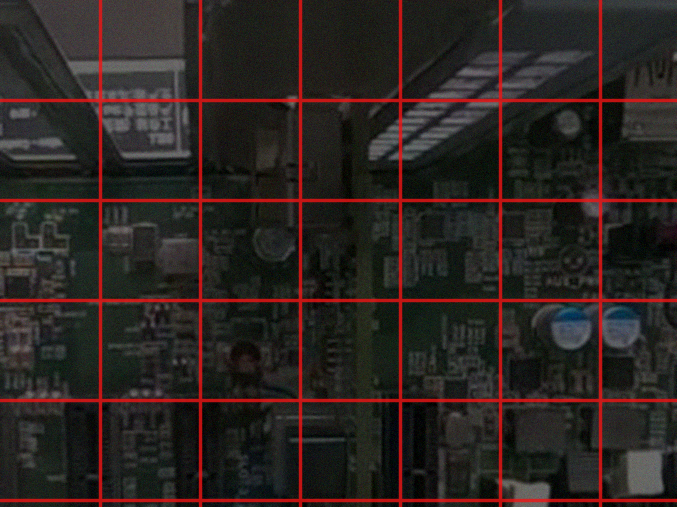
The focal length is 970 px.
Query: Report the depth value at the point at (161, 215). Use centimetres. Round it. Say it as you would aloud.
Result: nineteen centimetres
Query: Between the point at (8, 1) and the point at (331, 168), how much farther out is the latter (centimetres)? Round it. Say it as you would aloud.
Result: four centimetres
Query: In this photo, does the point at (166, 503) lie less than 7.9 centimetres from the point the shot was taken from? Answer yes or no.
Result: no
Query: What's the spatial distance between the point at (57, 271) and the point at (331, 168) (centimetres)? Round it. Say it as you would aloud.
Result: eight centimetres
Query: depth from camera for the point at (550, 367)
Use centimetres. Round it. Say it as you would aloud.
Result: twenty centimetres
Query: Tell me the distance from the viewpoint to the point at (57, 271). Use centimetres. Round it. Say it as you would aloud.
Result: eighteen centimetres
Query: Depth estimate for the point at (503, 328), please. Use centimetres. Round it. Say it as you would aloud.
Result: nineteen centimetres
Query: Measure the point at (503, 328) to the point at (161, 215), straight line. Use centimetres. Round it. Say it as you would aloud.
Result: seven centimetres
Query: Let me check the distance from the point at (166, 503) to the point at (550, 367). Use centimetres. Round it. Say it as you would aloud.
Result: eight centimetres
